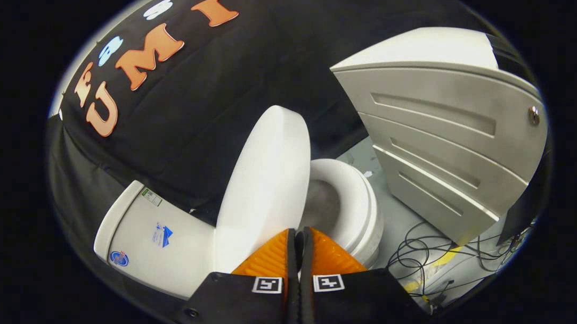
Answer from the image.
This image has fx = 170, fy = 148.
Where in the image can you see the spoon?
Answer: I don't see a spoon.
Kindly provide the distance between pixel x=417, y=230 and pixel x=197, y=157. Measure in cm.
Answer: In the real scene, pixel x=417, y=230 and pixel x=197, y=157 are separated by 127.9 centimeters, point to point.
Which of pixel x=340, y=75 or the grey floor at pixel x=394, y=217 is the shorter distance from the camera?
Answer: Depth-wise, of pixel x=340, y=75 and the grey floor at pixel x=394, y=217, the nearer is pixel x=340, y=75.
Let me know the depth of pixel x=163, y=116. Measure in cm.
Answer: In camera coordinates, pixel x=163, y=116 has a depth of 83.1 centimeters.
